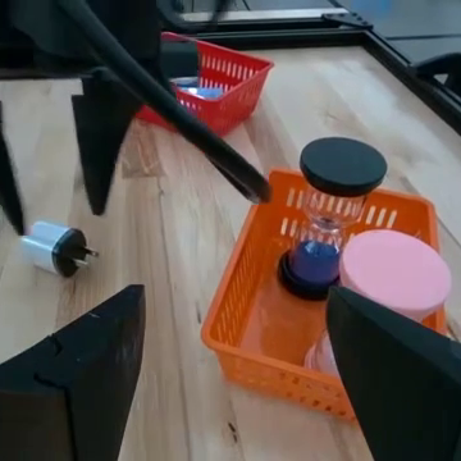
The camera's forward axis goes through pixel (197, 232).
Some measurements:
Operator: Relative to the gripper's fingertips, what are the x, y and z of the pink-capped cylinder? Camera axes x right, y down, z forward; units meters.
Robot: 0.070, -0.002, 0.063
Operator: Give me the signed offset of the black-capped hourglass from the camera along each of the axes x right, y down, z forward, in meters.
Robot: 0.073, -0.012, 0.237
